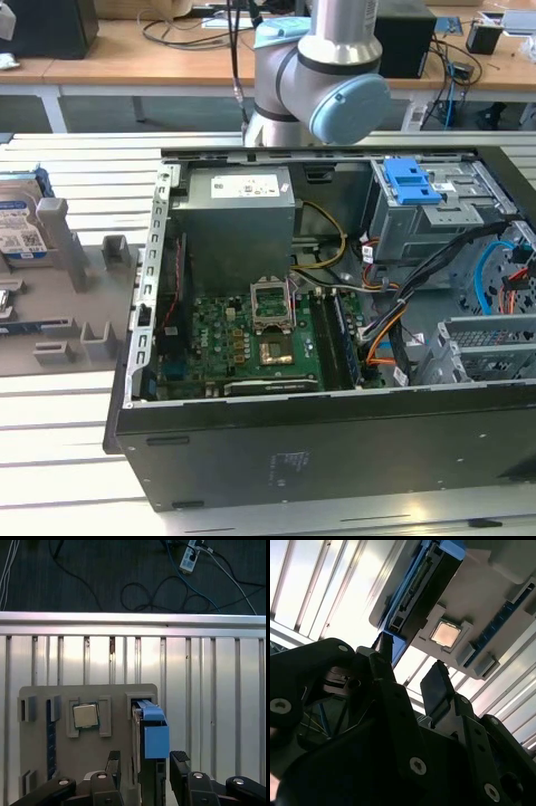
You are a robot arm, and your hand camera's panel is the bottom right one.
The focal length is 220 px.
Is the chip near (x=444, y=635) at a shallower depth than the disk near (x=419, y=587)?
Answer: nope
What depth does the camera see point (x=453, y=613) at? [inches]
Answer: approximately 12.2 in
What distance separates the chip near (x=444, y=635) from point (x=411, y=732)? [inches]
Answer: approximately 10.1 in
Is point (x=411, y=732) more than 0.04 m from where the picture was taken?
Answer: yep
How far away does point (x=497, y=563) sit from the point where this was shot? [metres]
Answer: approximately 0.156 m
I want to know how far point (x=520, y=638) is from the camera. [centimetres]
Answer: approximately 33.7 cm
